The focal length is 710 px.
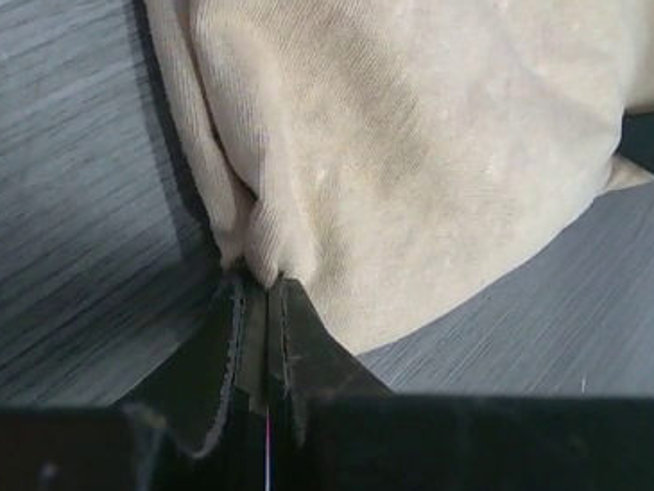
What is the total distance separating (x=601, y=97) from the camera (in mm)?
220

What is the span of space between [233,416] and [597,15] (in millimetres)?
181

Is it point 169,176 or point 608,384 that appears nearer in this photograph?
point 169,176

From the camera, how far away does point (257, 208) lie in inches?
5.22

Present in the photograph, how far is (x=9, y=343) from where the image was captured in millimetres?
117

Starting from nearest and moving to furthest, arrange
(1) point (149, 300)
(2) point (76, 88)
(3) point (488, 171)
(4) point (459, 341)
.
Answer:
1. (2) point (76, 88)
2. (1) point (149, 300)
3. (3) point (488, 171)
4. (4) point (459, 341)

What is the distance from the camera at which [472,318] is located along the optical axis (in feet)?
0.775

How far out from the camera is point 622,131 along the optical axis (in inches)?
10.11

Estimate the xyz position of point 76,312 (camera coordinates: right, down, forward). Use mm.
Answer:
(-45, 12, 125)

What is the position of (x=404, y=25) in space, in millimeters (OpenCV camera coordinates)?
(15, -44, 140)

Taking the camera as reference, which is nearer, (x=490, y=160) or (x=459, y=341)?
(x=490, y=160)

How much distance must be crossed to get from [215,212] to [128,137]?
2.3cm

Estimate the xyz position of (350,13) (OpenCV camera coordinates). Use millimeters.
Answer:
(4, -44, 131)

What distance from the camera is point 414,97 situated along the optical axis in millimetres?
148

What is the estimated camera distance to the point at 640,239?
34.4 centimetres

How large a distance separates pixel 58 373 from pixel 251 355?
0.048m

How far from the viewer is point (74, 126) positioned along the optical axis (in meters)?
0.115

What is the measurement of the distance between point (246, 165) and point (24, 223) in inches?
1.58

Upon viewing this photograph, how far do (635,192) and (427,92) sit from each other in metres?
0.210

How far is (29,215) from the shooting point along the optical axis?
11.4 centimetres

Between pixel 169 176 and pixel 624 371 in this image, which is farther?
pixel 624 371

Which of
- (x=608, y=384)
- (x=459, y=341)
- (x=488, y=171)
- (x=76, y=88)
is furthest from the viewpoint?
(x=608, y=384)

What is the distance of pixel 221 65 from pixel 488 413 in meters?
0.098
